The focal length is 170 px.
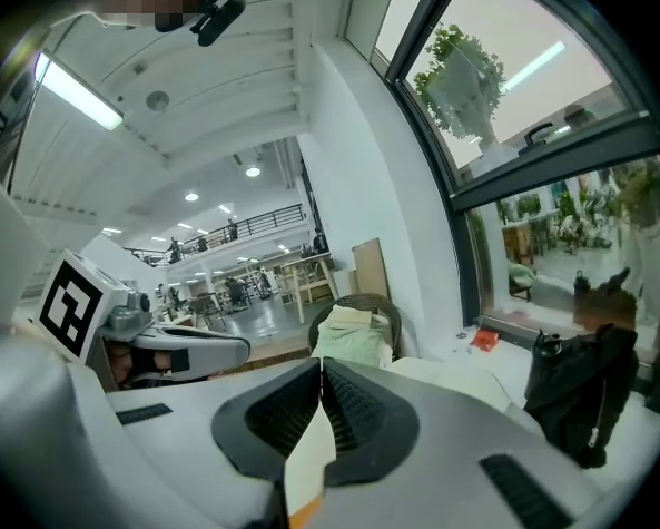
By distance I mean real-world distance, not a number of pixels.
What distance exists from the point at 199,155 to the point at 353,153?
1.967 metres

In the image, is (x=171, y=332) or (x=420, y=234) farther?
(x=420, y=234)

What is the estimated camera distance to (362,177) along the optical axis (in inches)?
38.00

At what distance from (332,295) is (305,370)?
2.935 meters

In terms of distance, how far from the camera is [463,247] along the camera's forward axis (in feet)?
2.337

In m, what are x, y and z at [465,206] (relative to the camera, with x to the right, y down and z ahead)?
(0.623, -0.272, 0.636)

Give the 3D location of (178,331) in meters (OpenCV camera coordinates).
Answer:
(-0.155, 0.067, 0.127)

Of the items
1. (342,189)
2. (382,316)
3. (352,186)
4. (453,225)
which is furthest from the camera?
(342,189)

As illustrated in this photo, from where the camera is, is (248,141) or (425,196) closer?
(425,196)

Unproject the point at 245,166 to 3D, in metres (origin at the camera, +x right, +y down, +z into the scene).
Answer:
(-2.710, -3.228, 4.675)

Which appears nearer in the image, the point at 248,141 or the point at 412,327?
the point at 412,327

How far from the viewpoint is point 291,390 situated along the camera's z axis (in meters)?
0.072

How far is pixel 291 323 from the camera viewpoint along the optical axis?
2132 mm

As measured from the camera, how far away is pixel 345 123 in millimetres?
894

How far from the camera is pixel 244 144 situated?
66.30 inches

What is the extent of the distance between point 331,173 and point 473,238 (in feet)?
4.547

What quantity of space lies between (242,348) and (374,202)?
969mm

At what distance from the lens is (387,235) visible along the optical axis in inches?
34.99

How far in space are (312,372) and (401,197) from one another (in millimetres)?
778

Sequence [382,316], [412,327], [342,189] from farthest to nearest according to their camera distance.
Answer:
[342,189] > [382,316] > [412,327]

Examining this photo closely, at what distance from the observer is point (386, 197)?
78.0cm

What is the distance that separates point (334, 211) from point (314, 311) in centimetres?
140.2

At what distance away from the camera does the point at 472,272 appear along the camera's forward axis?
0.716 m
